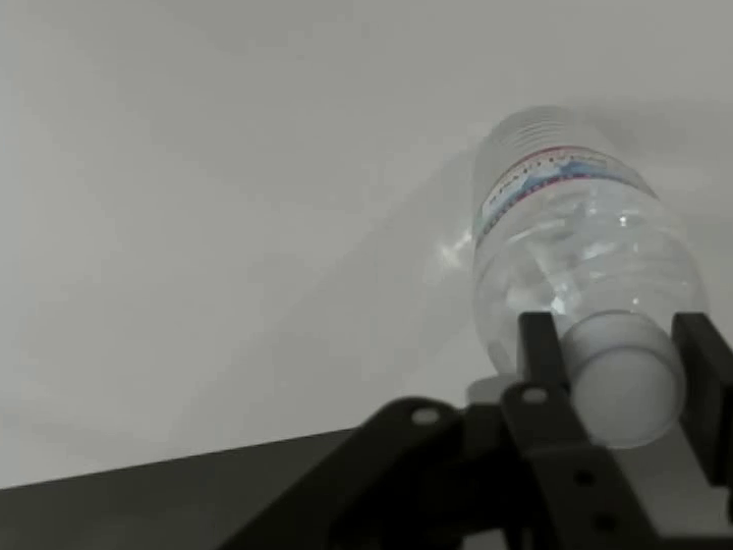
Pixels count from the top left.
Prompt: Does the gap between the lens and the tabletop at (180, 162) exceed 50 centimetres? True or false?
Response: False

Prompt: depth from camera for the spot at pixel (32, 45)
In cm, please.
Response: Approx. 37.0 centimetres

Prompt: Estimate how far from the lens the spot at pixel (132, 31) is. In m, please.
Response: Approx. 0.361 metres

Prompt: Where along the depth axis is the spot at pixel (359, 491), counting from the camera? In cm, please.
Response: Approx. 10.2 centimetres

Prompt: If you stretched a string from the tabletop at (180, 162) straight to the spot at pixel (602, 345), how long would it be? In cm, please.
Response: Approx. 27.5 centimetres

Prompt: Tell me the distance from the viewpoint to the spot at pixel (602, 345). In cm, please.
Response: Approx. 15.7 centimetres

